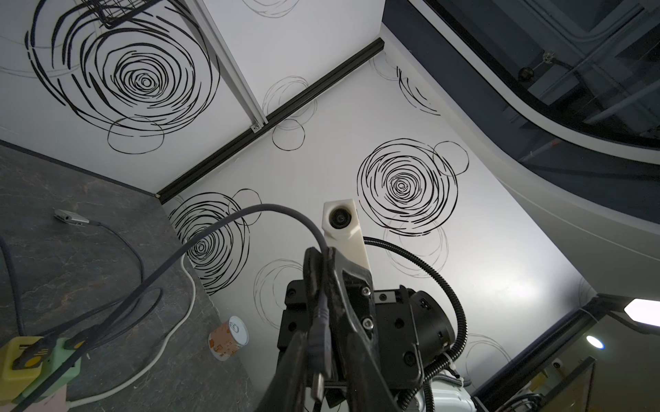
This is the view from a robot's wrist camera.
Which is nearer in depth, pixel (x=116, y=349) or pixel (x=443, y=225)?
pixel (x=116, y=349)
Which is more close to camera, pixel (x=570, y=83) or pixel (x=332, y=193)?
pixel (x=332, y=193)
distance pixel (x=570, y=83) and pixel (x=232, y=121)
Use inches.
92.8
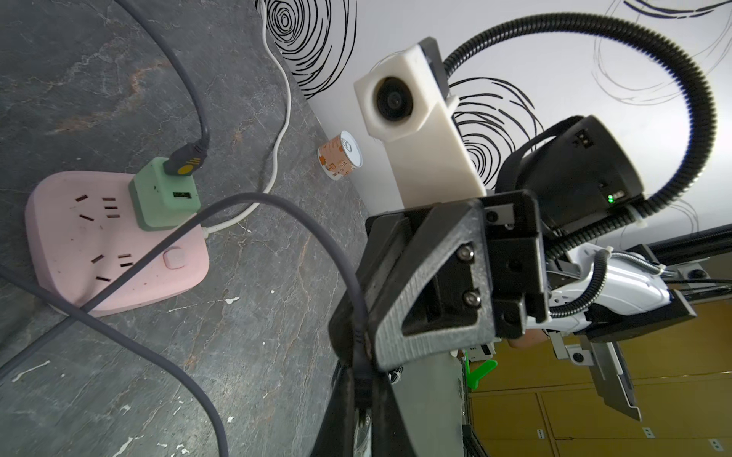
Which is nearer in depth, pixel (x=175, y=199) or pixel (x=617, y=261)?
pixel (x=175, y=199)
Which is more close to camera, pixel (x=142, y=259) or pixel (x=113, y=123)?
pixel (x=142, y=259)
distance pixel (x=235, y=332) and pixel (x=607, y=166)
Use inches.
12.8
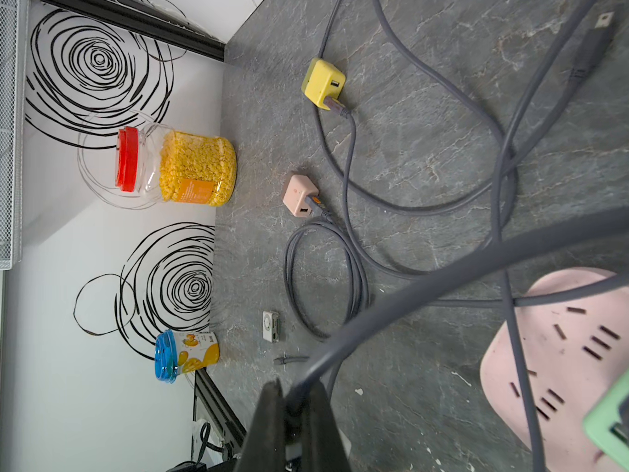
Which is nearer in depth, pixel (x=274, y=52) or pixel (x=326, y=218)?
pixel (x=326, y=218)
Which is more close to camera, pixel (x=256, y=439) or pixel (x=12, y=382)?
pixel (x=256, y=439)
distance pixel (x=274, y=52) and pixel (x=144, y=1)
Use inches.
14.4
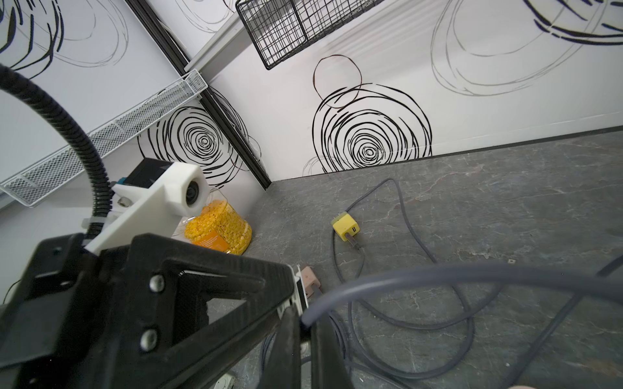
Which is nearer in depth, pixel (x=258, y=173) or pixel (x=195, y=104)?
pixel (x=195, y=104)
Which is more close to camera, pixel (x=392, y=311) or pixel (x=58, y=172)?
pixel (x=392, y=311)
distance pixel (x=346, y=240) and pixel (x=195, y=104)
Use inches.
24.3
